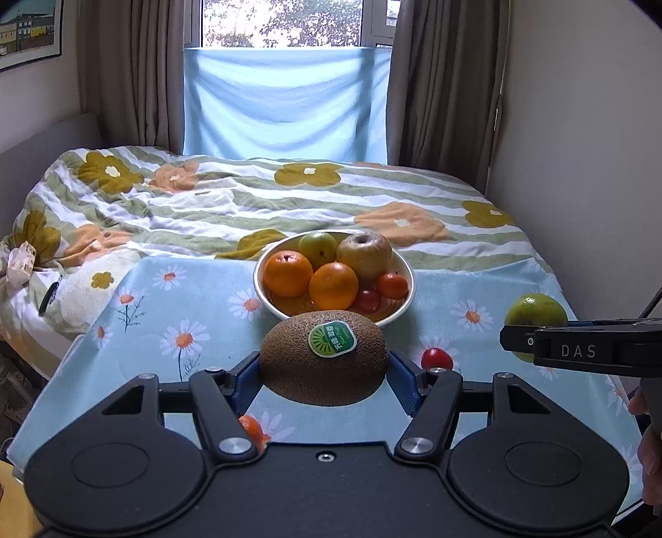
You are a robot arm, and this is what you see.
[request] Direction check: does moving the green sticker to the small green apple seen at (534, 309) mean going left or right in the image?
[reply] right
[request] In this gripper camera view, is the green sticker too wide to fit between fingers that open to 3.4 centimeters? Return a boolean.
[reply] False
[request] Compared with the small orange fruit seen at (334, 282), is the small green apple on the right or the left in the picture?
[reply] right
